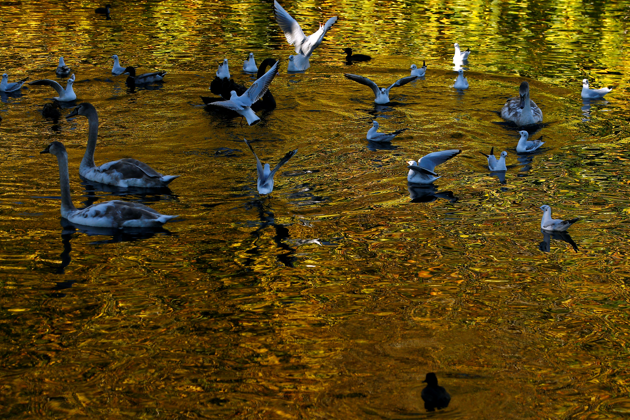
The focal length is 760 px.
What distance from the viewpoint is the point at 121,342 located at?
26.4 ft

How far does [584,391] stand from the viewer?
740 cm

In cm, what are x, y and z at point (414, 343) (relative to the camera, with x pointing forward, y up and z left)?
(818, -144, -107)

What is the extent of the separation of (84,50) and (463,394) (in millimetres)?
19568

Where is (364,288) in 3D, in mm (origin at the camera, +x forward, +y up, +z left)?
(9433, -977, -619)

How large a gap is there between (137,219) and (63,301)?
2475 mm

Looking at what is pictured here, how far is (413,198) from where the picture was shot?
42.1 ft

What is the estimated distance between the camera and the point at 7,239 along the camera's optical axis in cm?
1063

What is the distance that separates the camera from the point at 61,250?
10.4 meters

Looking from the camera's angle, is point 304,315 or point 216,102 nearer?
point 304,315

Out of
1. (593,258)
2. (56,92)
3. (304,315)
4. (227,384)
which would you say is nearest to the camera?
(227,384)

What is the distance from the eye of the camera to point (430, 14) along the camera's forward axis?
32.1 m

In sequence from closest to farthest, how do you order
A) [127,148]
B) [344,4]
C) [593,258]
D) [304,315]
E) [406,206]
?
1. [304,315]
2. [593,258]
3. [406,206]
4. [127,148]
5. [344,4]

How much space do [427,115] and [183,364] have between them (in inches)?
463

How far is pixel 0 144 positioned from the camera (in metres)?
14.8

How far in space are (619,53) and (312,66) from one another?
409 inches

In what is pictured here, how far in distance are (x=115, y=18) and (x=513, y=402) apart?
2559 centimetres

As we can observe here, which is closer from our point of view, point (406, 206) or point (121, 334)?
point (121, 334)

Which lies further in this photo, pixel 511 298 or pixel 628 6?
pixel 628 6

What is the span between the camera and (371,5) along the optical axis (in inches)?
1331

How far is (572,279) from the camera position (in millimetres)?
9802

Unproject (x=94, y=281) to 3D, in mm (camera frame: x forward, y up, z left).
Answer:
(9394, -885, 2721)

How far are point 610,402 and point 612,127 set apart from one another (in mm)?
11172
